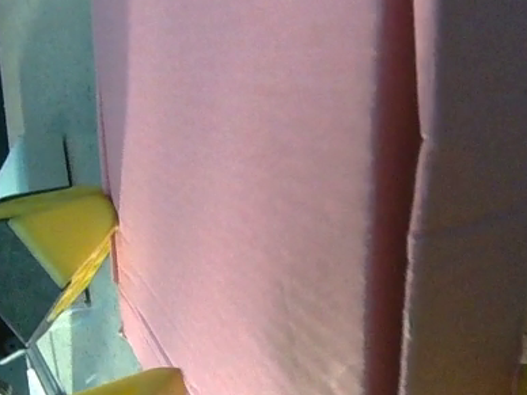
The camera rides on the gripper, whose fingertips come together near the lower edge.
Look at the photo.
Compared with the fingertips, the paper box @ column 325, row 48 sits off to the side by 3 mm left.
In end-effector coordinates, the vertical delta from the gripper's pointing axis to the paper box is 58 mm up.
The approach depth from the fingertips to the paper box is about 7 mm.
